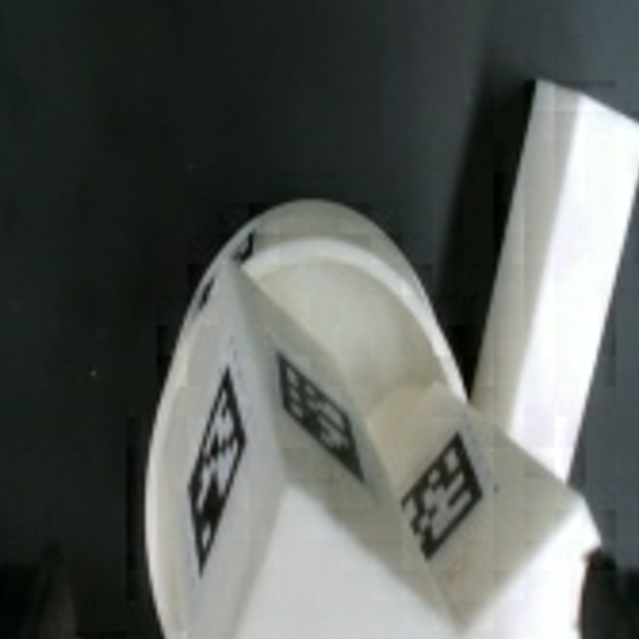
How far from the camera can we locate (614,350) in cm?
21.4

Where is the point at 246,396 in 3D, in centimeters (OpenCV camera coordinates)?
(-1.5, 0.9, 12.6)

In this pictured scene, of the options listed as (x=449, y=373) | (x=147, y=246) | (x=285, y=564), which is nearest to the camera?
(x=285, y=564)

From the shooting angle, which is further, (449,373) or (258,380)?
(449,373)

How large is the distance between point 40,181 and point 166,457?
6.9 cm

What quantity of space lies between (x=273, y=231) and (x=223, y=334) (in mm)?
44

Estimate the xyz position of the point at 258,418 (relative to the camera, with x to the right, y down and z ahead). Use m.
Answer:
(-0.012, 0.011, 0.119)

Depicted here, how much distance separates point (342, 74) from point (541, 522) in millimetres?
102

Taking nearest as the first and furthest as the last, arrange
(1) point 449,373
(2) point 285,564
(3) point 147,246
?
(2) point 285,564 < (1) point 449,373 < (3) point 147,246

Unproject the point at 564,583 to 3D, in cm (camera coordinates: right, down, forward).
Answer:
(4.9, 3.0, 12.5)

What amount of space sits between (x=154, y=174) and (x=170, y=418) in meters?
0.049

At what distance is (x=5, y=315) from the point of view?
0.656 feet

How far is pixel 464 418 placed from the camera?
0.529 ft

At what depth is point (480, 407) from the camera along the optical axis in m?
0.203

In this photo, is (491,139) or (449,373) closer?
(449,373)

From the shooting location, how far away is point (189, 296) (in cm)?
20.2

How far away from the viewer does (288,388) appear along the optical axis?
0.131m

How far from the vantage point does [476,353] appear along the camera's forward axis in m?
0.211

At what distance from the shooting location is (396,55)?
0.634ft

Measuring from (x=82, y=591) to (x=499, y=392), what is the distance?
0.494ft

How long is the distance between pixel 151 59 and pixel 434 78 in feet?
0.297

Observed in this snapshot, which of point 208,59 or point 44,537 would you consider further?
point 44,537

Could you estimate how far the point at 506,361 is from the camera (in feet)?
0.620
